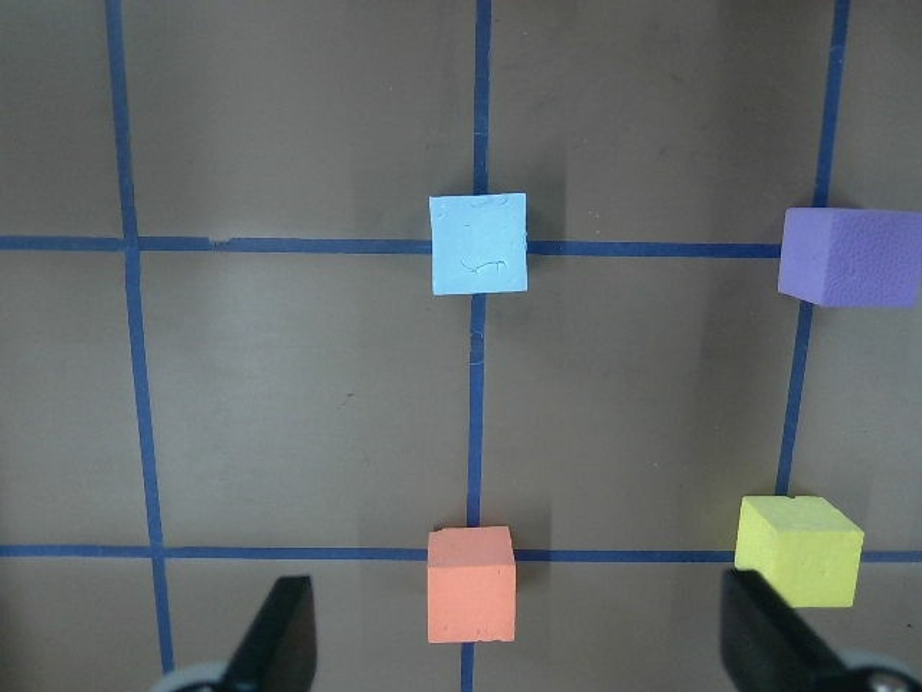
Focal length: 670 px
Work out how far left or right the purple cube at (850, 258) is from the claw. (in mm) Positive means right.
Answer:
+227
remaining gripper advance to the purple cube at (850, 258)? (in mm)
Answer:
266
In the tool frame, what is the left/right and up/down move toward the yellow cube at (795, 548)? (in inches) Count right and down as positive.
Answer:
[+8.5, +4.5]
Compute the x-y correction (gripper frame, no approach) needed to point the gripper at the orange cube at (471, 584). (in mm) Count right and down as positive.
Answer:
[-7, +141]
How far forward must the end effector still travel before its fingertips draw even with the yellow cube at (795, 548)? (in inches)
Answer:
11.5
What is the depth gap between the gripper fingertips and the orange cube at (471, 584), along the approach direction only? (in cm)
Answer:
29.2
